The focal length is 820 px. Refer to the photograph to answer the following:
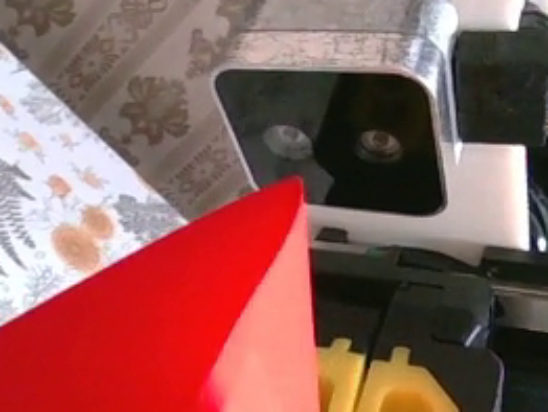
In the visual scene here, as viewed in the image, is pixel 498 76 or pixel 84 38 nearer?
pixel 498 76

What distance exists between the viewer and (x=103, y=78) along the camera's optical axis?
0.739 m

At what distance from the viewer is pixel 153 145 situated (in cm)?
75.8

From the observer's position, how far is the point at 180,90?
2.392 feet

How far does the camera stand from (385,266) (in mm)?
183

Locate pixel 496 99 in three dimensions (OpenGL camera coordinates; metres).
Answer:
(0.040, 0.019, -0.149)

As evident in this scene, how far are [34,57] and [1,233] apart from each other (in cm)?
26.5

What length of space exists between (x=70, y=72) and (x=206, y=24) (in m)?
0.139

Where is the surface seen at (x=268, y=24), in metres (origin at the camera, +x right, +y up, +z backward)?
(-0.001, 0.034, -0.152)

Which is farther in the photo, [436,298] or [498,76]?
[436,298]

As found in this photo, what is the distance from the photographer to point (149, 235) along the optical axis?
65.4cm

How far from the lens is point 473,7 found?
152 mm

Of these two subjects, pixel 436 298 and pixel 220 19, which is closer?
pixel 436 298

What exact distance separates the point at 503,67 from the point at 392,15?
21 millimetres

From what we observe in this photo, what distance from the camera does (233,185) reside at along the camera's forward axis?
75.9cm

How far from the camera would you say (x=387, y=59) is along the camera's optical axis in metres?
0.139

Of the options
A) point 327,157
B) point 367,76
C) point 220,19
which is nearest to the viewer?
point 367,76

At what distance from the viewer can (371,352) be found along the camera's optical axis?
0.173 m

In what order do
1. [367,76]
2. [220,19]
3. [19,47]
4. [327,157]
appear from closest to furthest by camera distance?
[367,76] < [327,157] < [220,19] < [19,47]

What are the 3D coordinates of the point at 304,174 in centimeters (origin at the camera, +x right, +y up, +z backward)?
(0.6, 0.6, -16.9)

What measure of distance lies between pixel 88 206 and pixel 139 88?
0.159 m
